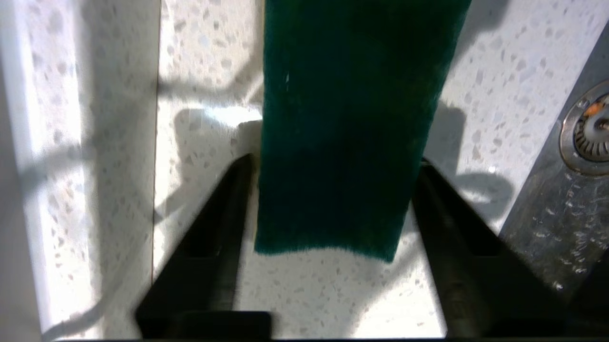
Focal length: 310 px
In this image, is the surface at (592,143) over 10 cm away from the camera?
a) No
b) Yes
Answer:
b
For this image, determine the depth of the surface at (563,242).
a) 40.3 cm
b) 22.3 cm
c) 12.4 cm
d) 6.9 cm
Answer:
a
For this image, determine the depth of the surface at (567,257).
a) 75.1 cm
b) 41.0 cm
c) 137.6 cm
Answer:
b
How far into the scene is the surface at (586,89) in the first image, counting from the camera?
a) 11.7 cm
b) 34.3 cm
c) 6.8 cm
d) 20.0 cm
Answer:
b
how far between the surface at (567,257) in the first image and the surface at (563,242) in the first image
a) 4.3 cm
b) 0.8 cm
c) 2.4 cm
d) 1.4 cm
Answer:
c
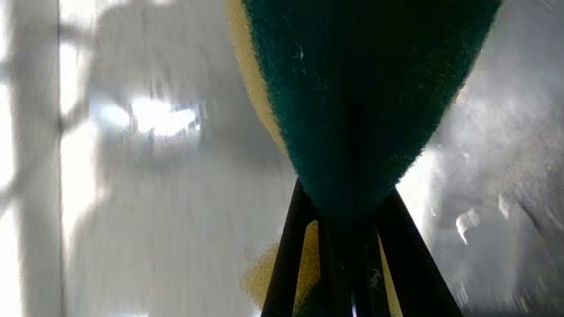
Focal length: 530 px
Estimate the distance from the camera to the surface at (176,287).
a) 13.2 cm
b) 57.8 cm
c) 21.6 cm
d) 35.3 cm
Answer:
c
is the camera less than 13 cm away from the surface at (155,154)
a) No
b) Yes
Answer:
a
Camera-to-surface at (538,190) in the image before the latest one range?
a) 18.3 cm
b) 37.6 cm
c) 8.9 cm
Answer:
b
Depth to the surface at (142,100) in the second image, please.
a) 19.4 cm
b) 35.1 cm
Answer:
a
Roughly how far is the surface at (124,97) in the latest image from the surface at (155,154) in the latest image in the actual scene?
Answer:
2.3 cm.
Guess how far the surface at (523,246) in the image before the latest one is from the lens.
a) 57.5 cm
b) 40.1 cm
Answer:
b
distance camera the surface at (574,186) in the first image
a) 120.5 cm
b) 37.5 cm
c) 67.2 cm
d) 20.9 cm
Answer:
b
